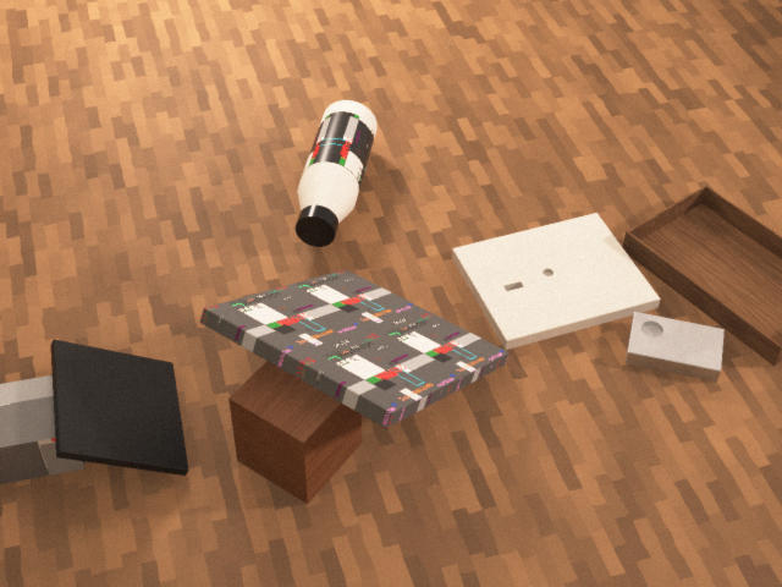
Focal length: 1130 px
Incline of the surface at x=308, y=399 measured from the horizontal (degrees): 0
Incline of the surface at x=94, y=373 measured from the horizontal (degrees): 30
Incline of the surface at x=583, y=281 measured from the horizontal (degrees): 0
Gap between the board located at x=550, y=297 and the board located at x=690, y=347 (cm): 0.6
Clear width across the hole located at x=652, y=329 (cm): 1.5
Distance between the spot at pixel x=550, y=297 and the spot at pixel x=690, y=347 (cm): 10.3
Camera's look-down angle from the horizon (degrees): 46
